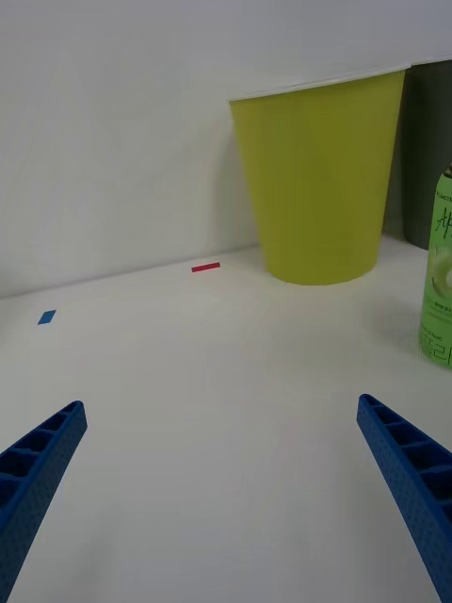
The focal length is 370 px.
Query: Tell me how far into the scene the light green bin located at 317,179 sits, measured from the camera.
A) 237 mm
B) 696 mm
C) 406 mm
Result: C
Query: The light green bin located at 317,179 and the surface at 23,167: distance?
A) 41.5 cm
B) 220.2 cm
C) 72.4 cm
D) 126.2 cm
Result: A
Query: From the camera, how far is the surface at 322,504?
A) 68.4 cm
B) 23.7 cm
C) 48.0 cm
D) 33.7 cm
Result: B
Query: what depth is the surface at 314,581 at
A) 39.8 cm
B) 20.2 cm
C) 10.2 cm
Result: B
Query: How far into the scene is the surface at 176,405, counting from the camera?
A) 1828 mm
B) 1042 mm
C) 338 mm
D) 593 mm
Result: C
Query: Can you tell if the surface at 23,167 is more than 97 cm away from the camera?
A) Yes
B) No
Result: B
